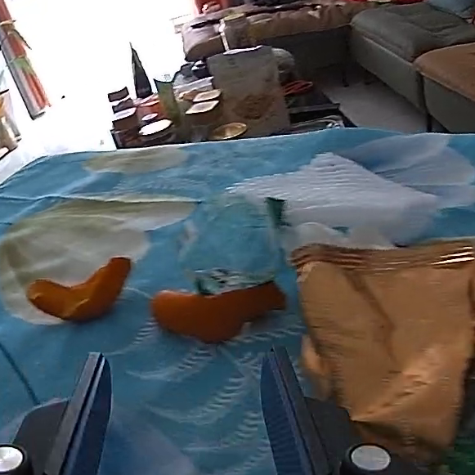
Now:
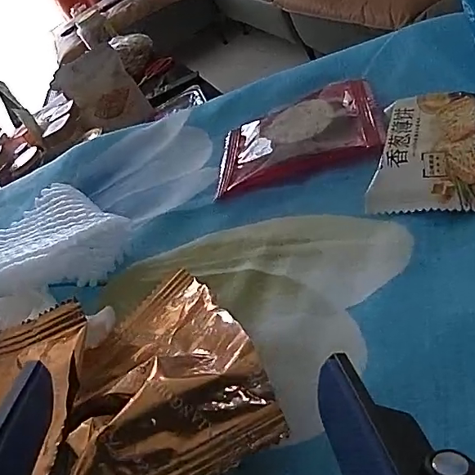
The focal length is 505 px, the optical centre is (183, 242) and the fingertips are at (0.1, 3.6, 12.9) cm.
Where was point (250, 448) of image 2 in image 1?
out of view
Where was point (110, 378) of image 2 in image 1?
out of view
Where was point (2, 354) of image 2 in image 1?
[377, 269]
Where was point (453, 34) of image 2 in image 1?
out of view
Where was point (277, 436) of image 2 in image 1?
out of view
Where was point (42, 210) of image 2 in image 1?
[328, 171]
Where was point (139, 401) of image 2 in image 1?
out of view
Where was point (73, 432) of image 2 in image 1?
out of view
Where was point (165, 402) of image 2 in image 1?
out of view
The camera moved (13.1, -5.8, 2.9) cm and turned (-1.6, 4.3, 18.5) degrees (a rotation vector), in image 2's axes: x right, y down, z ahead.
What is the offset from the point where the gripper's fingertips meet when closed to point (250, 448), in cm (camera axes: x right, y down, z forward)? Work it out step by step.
Same point in image 1: out of view, so can't triangulate
Depth by eye ~ 12.0 cm
Right of the camera ~ 1.7 cm
Down from the camera ~ 5.2 cm
From the fingertips = (right, down, depth) - fingertips = (1.7, 5.2, 12.0) - (0.1, 3.6, 12.9) = (1.6, 1.6, -0.9) cm
If I closed now, would that point be between the fingertips? maybe
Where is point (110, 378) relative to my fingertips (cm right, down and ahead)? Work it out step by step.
Same point in image 1: out of view, so can't triangulate
Depth by eye ~ 14.5 cm
Right of the camera = (x - centre x) * depth / focal length = (110 - 183) * 14.5 / 505 = -2.1 cm
Down from the camera = (y - centre y) * depth / focal length = (378 - 242) * 14.5 / 505 = 3.9 cm
From the fingertips = (right, down, depth) - fingertips = (-2.1, 3.9, 14.5) - (0.1, 3.6, 12.9) = (-2.2, 0.3, 1.6) cm
If I closed now, would that point be between the fingertips? maybe
